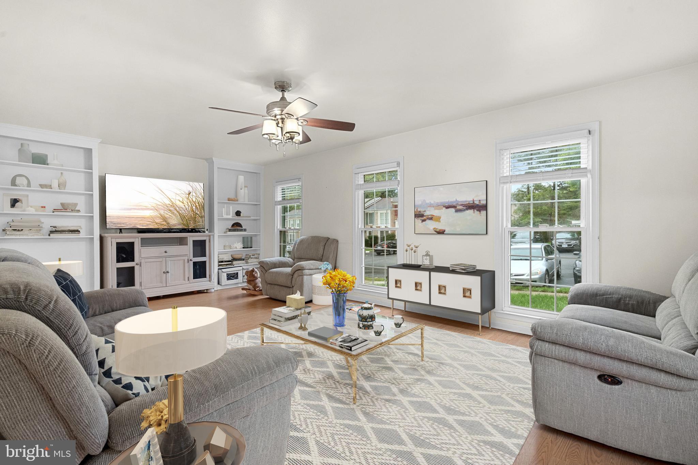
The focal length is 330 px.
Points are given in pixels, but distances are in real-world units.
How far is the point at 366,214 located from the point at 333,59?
9.64 feet

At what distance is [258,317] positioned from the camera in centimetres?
439

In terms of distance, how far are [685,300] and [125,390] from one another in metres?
2.97

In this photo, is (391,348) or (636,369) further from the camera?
(391,348)

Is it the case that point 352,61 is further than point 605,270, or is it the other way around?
point 605,270

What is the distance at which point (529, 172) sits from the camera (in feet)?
12.1

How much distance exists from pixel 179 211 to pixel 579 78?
20.1 ft

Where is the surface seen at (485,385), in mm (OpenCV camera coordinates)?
(1042, 1171, 2488)

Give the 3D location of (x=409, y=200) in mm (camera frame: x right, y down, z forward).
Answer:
(878, -460, 4727)

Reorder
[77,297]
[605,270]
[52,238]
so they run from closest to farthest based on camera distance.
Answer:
[77,297], [605,270], [52,238]

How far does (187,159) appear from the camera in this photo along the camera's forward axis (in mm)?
6355

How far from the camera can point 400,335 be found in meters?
2.66

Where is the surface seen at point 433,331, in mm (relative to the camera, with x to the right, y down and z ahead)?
(974, 1149, 3762)

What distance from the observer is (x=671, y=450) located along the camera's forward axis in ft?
5.31

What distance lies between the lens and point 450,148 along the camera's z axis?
4.27 meters

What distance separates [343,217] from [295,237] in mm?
1482

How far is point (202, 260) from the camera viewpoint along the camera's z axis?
6090mm

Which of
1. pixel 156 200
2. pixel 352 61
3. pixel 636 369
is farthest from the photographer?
pixel 156 200

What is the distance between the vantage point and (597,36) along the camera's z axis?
2357 mm

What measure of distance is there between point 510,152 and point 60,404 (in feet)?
13.9

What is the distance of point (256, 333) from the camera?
12.1ft

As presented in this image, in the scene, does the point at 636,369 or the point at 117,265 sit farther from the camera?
the point at 117,265

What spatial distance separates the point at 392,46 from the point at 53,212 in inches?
206
